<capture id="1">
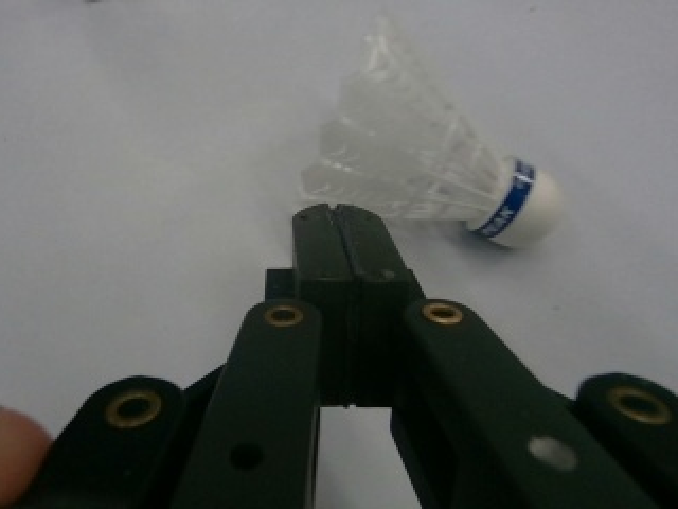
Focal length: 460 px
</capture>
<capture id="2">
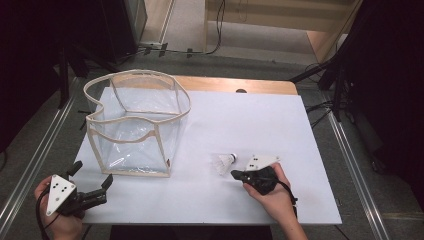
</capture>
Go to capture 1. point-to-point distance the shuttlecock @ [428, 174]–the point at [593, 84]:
11cm.
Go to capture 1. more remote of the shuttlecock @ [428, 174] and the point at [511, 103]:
The point at [511, 103].
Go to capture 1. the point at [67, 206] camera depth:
16cm.
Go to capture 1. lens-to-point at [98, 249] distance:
15cm.
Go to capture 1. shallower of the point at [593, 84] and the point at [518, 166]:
The point at [518, 166].
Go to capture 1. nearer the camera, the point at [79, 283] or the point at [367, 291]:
The point at [367, 291].
